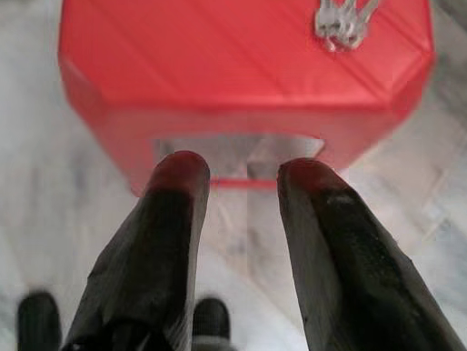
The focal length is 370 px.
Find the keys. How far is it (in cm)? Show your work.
Position in the image: (343, 15)
Endpoints: (316, 9), (369, 20)
Apparent size = √((369 − 316)² + (20 − 9)²) = 54 px
Actual size ≈ 3.8 cm
Distance from the camera = focal length × actual size / apparent size = 370 × 3.8 / 54 = 26.0 cm
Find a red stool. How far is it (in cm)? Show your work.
Position in the image: (200, 36)
Endpoints: (59, 65), (431, 65)
Apparent size = 431 − 59 = 372 px
Actual size ≈ 26.1 cm
Distance from the camera = focal length × actual size / apparent size = 370 × 26.1 / 372 = 26.0 cm
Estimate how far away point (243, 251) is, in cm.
65.4
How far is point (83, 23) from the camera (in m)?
0.259
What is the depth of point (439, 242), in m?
0.665
